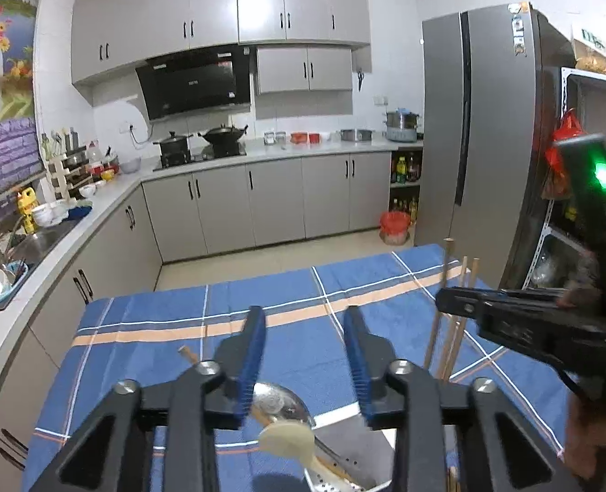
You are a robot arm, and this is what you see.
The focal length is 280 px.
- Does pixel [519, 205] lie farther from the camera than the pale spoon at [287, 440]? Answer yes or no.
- Yes.
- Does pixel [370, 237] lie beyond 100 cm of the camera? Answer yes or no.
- Yes.
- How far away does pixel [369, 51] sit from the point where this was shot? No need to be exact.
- Around 219 cm.
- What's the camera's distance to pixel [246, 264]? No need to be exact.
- The camera is 206 cm from pixel [246, 264].
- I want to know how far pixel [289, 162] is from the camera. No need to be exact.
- That's 199 cm.
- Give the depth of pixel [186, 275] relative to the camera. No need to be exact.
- About 195 cm.
